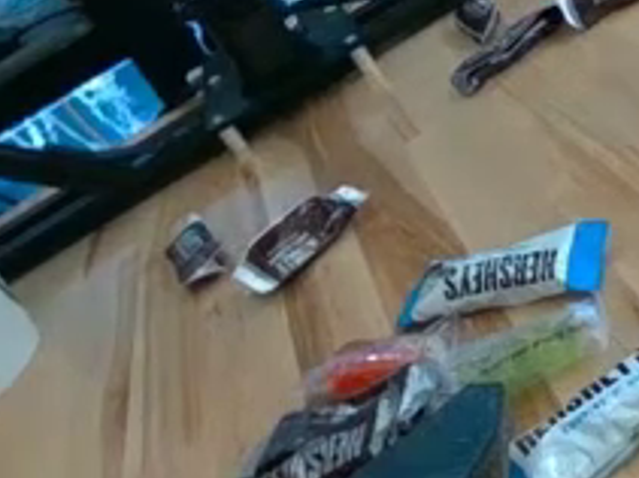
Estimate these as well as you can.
depth of the spot at x=395, y=65
Tell me briefly.
Answer:
69.3 centimeters.
Please tell me the depth of the spot at x=401, y=355 as seen from the camera. Tell me briefly.
Answer:
The camera is 37.4 centimeters from the spot at x=401, y=355.
What's farther from the viewpoint: the spot at x=89, y=46 or the spot at x=280, y=1? Tell me briefly.
Answer:
I'd go with the spot at x=89, y=46.
